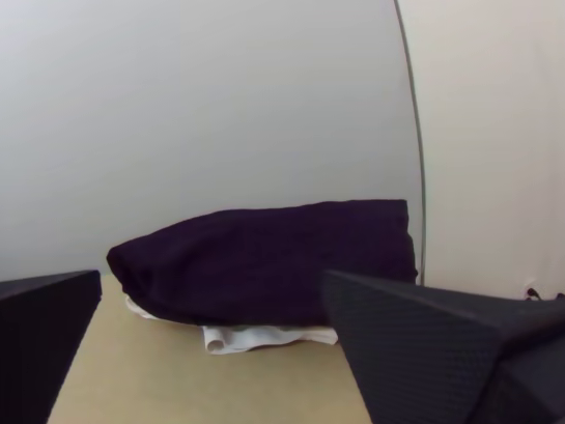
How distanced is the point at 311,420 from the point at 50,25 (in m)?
0.735

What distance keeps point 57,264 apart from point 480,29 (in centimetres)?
96.8

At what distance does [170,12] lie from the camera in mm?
565

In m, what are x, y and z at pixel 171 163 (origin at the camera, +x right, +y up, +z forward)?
(-0.203, 0.090, 0.630)

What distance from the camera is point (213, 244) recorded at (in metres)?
0.371

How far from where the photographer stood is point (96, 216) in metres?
0.610

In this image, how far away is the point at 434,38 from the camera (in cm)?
66.6

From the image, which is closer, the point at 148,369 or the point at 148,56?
the point at 148,369

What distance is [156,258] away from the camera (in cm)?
34.2

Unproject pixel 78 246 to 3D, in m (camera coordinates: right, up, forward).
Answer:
(-0.393, -0.072, 0.611)

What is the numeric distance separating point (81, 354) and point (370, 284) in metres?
0.347

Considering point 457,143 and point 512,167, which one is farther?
point 457,143

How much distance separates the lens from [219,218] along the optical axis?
1.423 ft

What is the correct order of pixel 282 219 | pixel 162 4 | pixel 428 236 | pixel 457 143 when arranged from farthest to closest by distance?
1. pixel 428 236
2. pixel 457 143
3. pixel 162 4
4. pixel 282 219

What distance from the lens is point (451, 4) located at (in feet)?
1.940

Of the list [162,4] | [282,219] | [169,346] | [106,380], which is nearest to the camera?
[106,380]

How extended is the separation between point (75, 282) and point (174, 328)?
0.306 m

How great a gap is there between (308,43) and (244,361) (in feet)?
1.934

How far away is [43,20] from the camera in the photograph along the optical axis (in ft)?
1.619

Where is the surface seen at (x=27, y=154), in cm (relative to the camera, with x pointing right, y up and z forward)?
(-48.1, 10.5, 54.6)

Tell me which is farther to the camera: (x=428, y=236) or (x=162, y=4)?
(x=428, y=236)

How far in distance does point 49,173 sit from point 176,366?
48.7 centimetres

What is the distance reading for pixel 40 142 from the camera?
54.9cm
